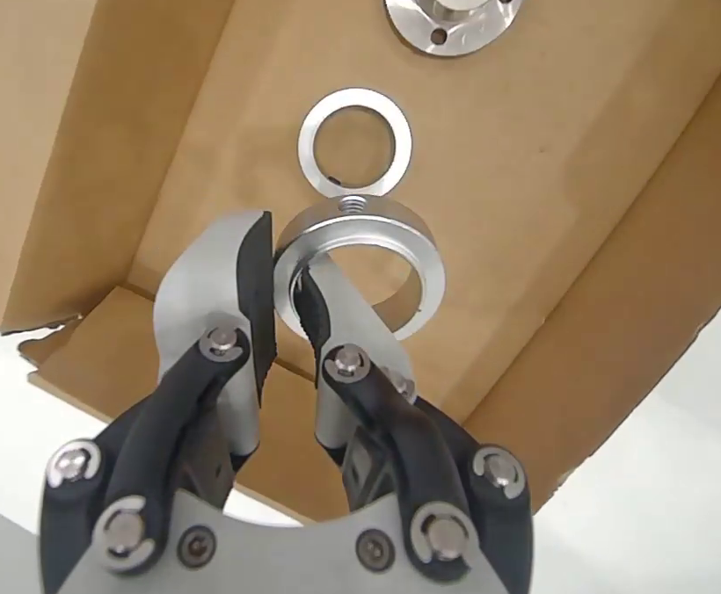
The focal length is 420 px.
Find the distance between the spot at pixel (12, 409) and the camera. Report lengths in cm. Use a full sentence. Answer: Relative to the camera, the spot at pixel (12, 409) sits at a depth of 25.1 cm.
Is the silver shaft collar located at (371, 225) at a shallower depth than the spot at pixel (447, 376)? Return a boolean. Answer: true
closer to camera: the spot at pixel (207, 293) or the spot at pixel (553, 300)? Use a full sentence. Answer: From the camera's viewpoint, the closer of the spot at pixel (207, 293) and the spot at pixel (553, 300) is the spot at pixel (207, 293).
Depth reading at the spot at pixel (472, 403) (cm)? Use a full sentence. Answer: The spot at pixel (472, 403) is at a depth of 24.4 cm.
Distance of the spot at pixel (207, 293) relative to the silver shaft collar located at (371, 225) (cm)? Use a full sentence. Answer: The segment joining the silver shaft collar located at (371, 225) and the spot at pixel (207, 293) has a length of 4.6 cm.
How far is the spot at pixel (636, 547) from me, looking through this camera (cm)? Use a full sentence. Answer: The spot at pixel (636, 547) is at a depth of 29.2 cm.
